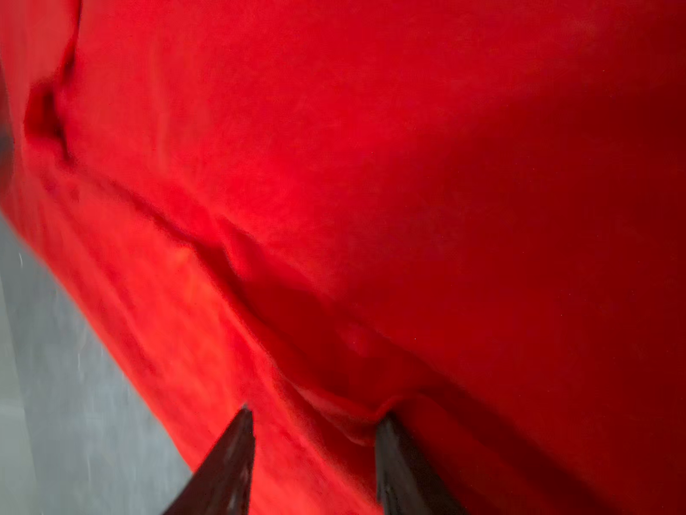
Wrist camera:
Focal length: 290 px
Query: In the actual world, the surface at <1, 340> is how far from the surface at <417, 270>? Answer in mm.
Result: 714 millimetres.
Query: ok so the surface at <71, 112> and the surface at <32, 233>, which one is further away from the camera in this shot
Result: The surface at <32, 233>.
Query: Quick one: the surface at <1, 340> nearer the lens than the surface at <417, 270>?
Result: No.
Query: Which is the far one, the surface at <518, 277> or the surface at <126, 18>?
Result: The surface at <126, 18>.
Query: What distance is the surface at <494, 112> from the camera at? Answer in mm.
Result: 73 millimetres.
